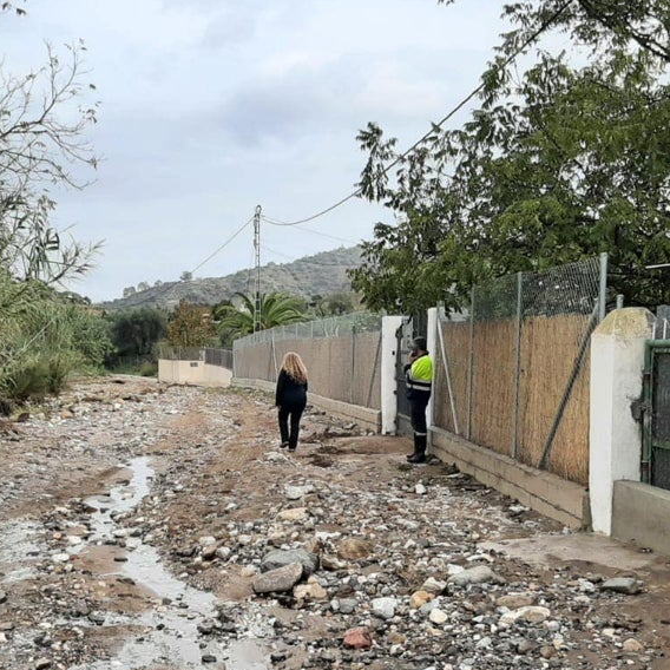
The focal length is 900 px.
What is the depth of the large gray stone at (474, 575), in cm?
641.0
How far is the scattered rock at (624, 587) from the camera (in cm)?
590.2
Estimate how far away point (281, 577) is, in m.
6.594
